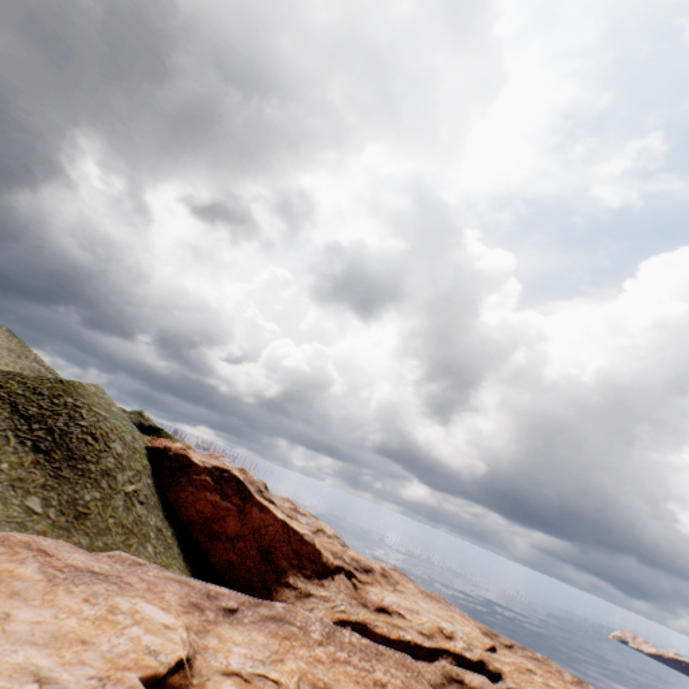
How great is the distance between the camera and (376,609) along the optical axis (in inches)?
1907

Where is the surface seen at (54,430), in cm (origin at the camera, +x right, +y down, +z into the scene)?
(-2501, 745, 3551)

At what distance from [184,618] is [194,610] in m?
1.29

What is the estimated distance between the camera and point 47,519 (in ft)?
94.8

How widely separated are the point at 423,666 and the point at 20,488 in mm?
33022

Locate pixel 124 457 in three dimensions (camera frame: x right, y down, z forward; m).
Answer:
(-21.10, 10.81, 39.81)

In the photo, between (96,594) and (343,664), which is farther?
(343,664)

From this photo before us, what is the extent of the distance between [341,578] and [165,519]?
854 inches

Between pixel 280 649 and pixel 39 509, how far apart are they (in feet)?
62.4

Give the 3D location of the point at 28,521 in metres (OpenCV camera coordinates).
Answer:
(-21.02, 11.81, 27.43)

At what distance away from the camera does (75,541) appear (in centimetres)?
2896

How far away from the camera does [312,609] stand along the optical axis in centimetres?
4181

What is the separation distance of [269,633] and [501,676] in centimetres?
2658

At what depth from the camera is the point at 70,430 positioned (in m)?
36.6

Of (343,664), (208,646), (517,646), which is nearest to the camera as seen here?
(208,646)

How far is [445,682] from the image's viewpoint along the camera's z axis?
108ft

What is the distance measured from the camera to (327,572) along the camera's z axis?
1942 inches

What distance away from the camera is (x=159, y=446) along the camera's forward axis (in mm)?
45721

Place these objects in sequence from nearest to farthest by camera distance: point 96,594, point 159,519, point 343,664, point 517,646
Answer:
point 96,594 < point 343,664 < point 159,519 < point 517,646

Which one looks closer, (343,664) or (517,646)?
(343,664)

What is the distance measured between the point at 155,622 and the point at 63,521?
12417mm

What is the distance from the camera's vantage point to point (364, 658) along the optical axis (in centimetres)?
2999

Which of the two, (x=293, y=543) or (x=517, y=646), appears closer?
(x=293, y=543)
